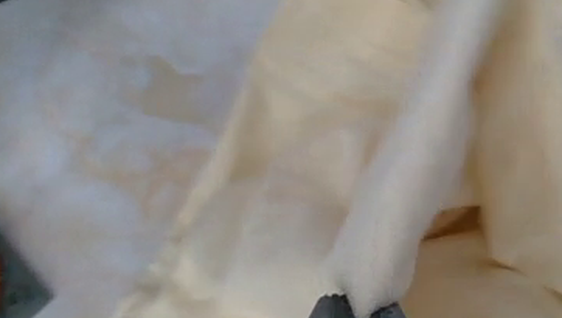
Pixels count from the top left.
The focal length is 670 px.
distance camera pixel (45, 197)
0.343 m
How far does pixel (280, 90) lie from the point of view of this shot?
0.320 m
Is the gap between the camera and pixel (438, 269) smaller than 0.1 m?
No
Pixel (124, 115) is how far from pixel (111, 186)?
0.035 m
